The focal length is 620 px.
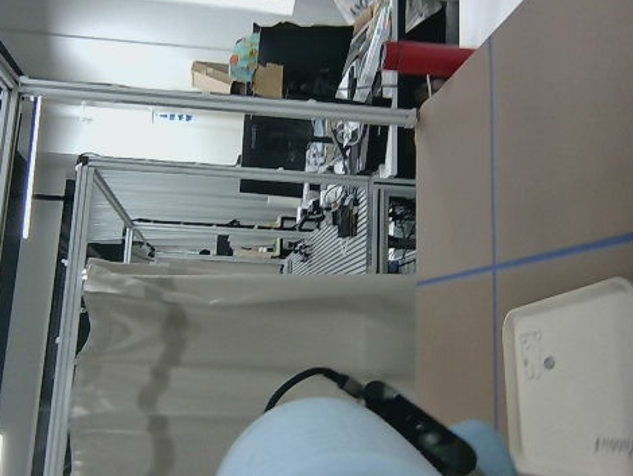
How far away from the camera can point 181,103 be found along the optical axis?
1335 millimetres

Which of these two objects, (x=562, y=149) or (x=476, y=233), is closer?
(x=562, y=149)

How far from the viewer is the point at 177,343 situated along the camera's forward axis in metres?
1.59

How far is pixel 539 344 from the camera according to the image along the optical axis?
0.83m

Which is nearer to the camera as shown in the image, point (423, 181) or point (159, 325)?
point (423, 181)

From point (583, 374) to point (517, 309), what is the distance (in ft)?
0.57

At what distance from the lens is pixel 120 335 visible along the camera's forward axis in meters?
1.58

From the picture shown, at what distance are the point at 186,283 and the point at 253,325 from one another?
20.7cm

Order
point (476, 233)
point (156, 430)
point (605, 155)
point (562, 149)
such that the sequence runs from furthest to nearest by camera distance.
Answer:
1. point (156, 430)
2. point (476, 233)
3. point (562, 149)
4. point (605, 155)

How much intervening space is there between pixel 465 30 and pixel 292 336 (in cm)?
84.3

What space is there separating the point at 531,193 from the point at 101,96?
2.983ft

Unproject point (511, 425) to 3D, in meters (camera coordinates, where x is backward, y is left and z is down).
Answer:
(-0.884, -0.269, 0.259)

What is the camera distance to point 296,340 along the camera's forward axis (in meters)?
1.57

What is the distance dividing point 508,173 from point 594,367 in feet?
1.15

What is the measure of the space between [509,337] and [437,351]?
0.939ft

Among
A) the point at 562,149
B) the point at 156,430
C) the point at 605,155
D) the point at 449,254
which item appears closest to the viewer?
the point at 605,155

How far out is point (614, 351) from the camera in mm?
685

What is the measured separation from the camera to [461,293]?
1098 millimetres

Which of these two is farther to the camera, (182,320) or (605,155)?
(182,320)

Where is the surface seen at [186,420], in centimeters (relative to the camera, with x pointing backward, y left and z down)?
(-155.7, 32.5, 45.4)

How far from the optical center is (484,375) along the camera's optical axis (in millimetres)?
986

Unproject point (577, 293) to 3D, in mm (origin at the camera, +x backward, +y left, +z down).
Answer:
(-762, -311, 66)

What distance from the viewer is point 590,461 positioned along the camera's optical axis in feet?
2.33
